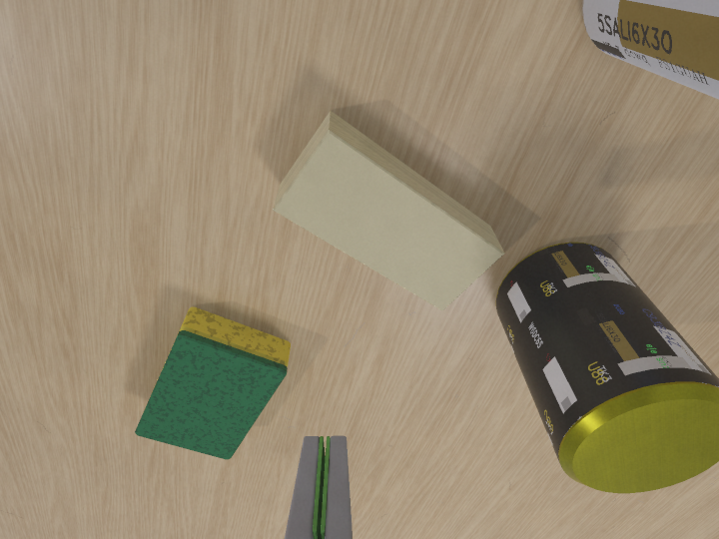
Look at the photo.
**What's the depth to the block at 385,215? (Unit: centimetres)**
approximately 21.4 cm

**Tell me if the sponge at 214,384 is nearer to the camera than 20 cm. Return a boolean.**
false

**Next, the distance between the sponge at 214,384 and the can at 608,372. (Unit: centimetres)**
approximately 21.5 cm

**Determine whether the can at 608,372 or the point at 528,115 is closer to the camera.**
the can at 608,372

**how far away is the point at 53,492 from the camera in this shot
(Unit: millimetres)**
approximately 396 mm

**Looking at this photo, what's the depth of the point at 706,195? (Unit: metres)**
approximately 0.246 m

